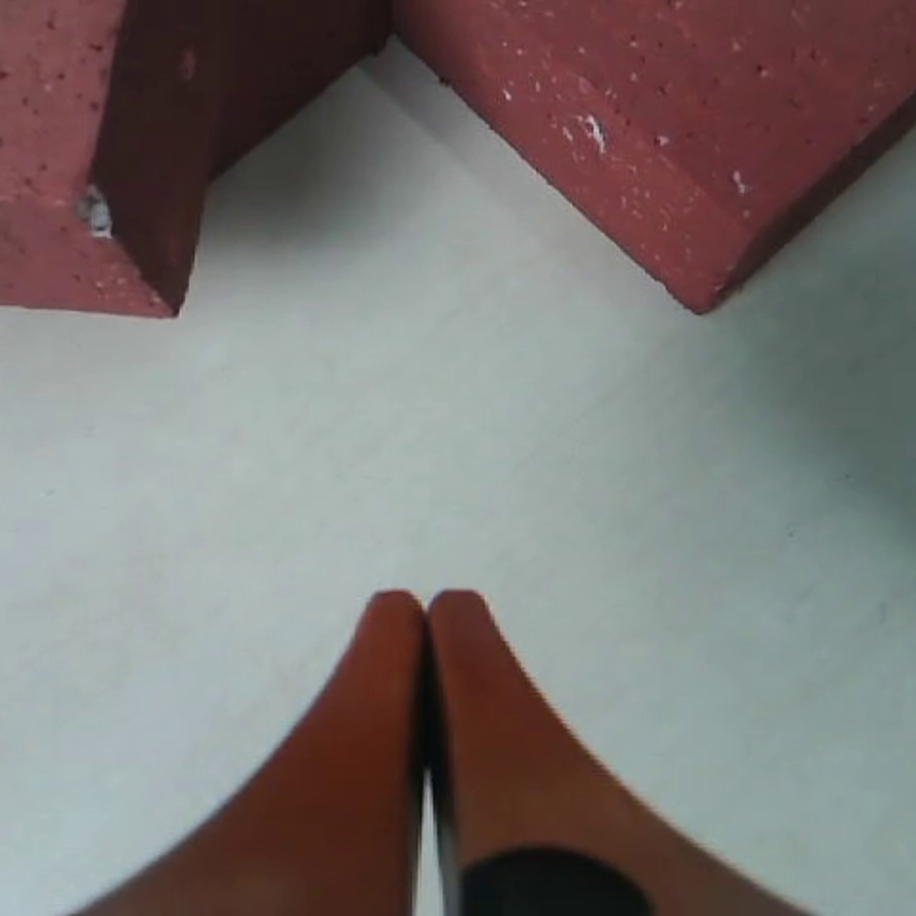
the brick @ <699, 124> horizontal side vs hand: Right.
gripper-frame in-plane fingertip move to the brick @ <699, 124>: Right: 60 mm, then up: 59 mm.
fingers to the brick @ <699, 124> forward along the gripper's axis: 113 mm.
